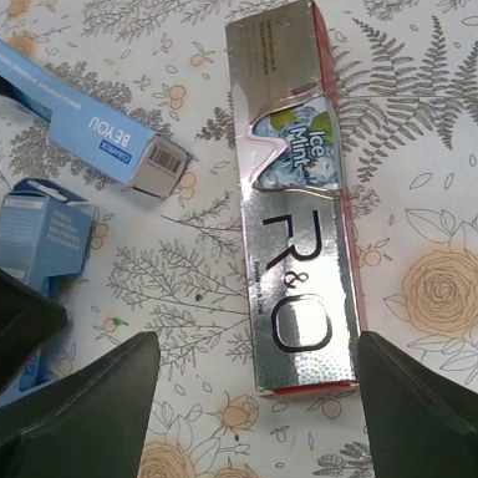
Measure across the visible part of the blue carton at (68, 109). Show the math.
Actual span ≈ 3.1 cm
Endpoints: (51, 139), (79, 91)
Span in the image = √((79 - 51)² + (139 - 91)²) = 56 px
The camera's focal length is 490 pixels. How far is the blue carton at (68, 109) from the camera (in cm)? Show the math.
Depth = focal length · actual span / span in the image = 490 · 3.1 / 56 = 27.1 cm
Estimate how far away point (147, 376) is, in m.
0.14
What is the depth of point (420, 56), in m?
0.26
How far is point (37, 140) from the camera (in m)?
0.32
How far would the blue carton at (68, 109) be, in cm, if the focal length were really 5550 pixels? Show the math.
Depth = focal length · actual span / span in the image = 5550 · 3.1 / 56 = 307.2 cm
